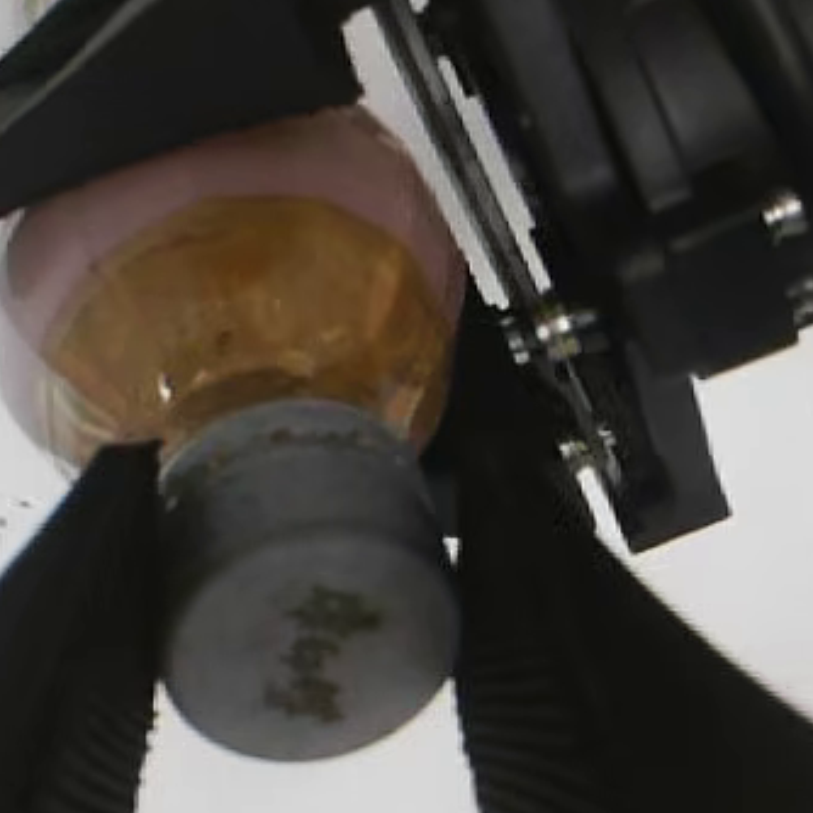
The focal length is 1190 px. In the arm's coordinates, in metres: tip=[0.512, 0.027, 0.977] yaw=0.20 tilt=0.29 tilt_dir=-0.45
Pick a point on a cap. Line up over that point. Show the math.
Cap: pixel (307, 619)
Going straight down, the gripper lands at: (312, 543)
Error right in the picture ≈ -0.004 m
Error up in the picture ≈ 0.008 m, ignoring height (the point only appears below the landing spot because of the viewpoint)
Picture right, in the arm's axes = (cos(yaw), sin(yaw)) = (cos(0.20), sin(0.20)) = (0.980, 0.199)
Picture up, in the arm's axes = (-sin(yaw), cos(yaw)) = (-0.199, 0.980)
Move = error right · picture right + error up · picture up = -0.004 · (0.980, 0.199) + 0.008 · (-0.199, 0.980) = (-0.006, 0.007) m
New position = tip + move = (0.512, 0.027) + (-0.006, 0.007) = (0.506, 0.034) m
Distance to move = √((-0.006)² + 0.007²) = 0.009 m
Already lined up (within 0.02 m)? 0.009 < 0.02, so yes
